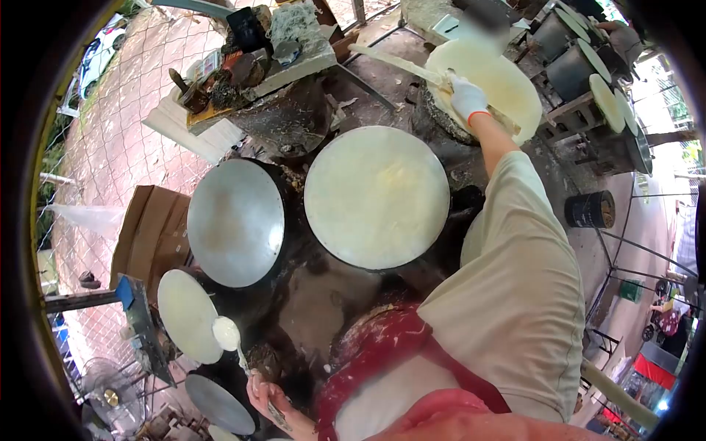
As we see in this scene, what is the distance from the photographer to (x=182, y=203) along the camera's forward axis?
107.6 cm

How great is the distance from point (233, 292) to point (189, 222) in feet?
1.409

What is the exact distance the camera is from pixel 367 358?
0.316m

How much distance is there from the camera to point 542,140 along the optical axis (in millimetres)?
1352

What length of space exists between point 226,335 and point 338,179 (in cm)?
49.6

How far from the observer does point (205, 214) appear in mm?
556

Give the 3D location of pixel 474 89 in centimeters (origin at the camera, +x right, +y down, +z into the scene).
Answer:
(25.6, -35.1, 41.7)

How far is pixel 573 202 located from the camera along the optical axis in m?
1.319

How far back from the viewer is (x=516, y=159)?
0.296 metres

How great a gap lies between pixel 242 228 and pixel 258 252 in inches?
3.22

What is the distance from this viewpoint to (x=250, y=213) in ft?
1.871

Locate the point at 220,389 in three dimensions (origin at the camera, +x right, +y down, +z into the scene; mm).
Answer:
(-549, 573, 552)

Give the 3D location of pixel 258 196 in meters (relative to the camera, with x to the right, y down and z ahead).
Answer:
(-0.304, -0.107, 0.570)

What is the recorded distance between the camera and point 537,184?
0.259 m

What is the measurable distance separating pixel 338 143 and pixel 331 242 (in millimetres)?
270

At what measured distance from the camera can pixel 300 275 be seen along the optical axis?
4.505ft

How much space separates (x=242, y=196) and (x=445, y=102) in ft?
2.028
